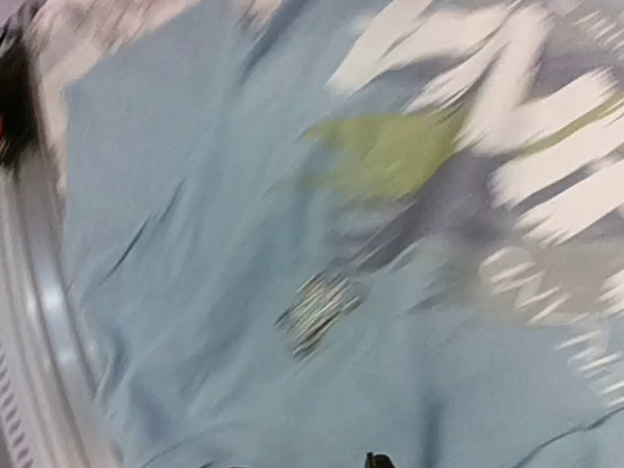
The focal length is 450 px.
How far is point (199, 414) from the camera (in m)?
0.211
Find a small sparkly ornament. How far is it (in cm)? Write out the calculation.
Pixel: (329, 295)
Opposite edges: (288, 337), (346, 279)
Size in the image = √((346 − 288)² + (337 − 279)²) = 82 px
Actual size ≈ 3.9 cm
Distance = focal length × actual size / size in the image = 450 × 3.9 / 82 = 21.4 cm
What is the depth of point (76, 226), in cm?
28.7
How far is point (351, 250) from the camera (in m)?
0.207
